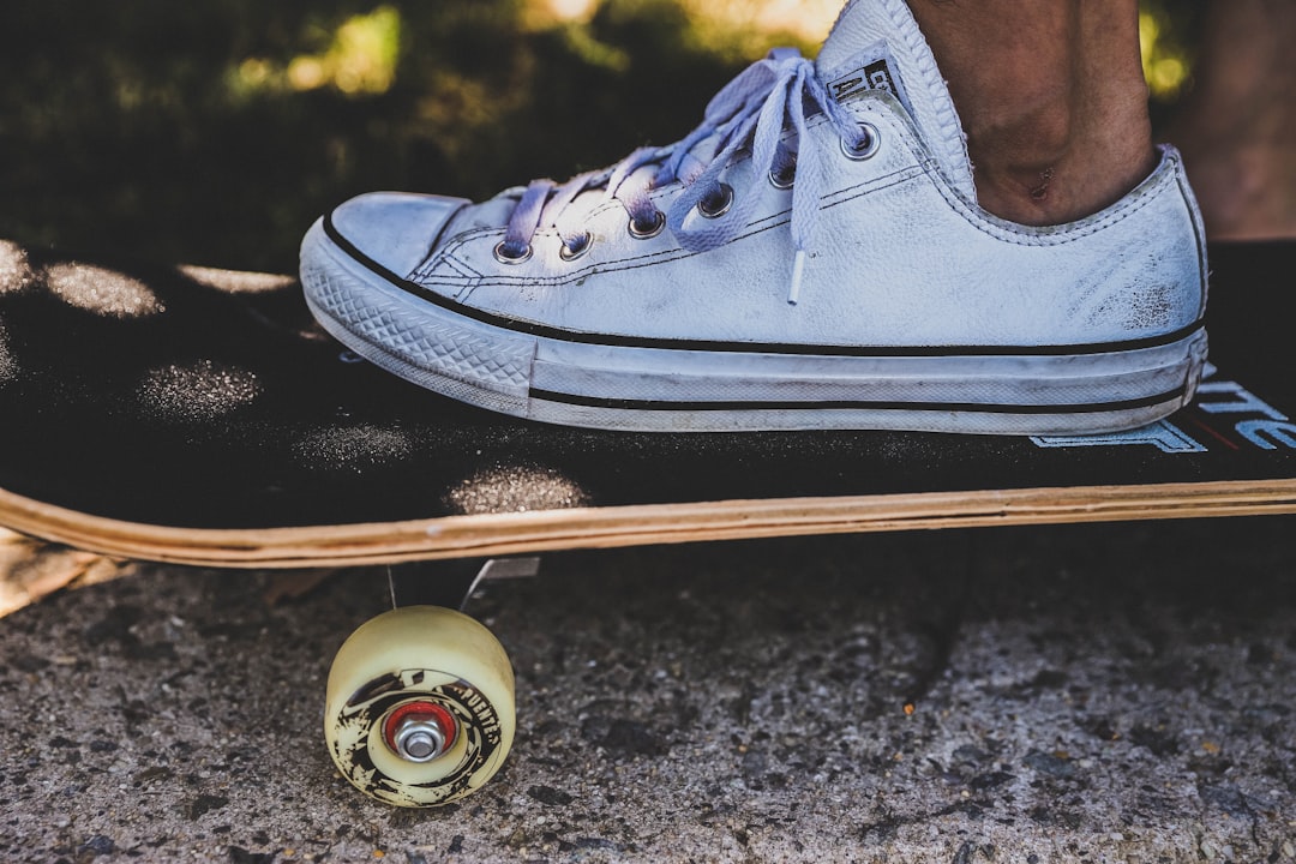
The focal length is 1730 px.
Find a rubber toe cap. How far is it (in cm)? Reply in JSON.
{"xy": [394, 227], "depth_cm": 53.3}
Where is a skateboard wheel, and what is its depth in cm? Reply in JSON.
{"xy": [420, 707], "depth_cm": 47.1}
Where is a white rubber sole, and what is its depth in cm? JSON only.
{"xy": [735, 376], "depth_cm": 51.2}
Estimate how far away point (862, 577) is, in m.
0.609
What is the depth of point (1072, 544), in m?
0.633
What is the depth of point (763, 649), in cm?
56.9
